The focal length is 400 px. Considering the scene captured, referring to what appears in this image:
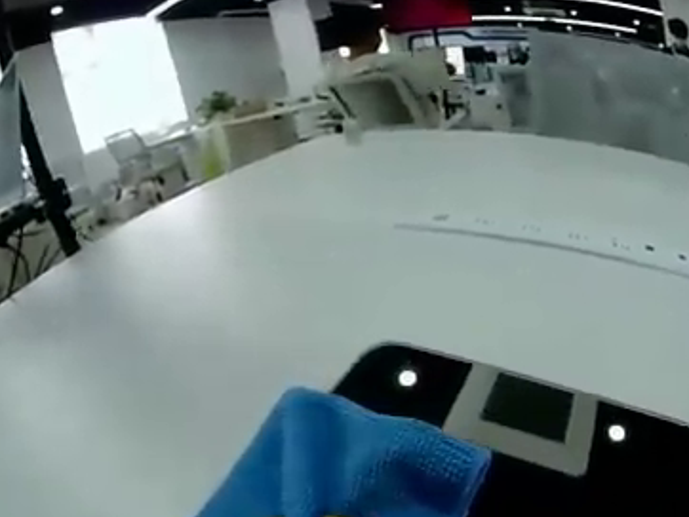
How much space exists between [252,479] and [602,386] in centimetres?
16.5

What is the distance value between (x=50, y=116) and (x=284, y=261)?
4769 mm

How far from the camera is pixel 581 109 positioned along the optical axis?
0.746m

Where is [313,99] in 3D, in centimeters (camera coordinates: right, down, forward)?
(-27.6, -171.1, 405.9)

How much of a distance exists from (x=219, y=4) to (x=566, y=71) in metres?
5.700

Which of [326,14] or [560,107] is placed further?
[326,14]

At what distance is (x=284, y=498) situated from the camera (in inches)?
4.21

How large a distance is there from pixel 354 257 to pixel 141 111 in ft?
16.623

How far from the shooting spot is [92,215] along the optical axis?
3.726 metres

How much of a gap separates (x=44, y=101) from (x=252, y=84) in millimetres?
2980

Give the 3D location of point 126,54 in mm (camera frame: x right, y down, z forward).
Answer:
(-2540, -2762, 4083)

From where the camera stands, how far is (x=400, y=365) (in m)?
0.186

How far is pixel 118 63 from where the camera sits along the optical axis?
402.9cm

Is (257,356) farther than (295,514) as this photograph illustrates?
Yes

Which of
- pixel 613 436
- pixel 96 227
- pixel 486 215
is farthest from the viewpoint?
pixel 96 227

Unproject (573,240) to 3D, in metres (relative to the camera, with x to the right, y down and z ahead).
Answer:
(0.196, -0.025, 0.305)

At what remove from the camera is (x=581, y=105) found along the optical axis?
0.744 metres

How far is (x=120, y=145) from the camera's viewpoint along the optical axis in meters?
3.481

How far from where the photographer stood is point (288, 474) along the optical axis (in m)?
0.114

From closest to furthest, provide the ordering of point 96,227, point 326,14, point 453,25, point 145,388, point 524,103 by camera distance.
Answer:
point 145,388 → point 524,103 → point 453,25 → point 96,227 → point 326,14

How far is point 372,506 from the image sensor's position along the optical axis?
100mm

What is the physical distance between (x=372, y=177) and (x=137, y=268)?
1.057ft
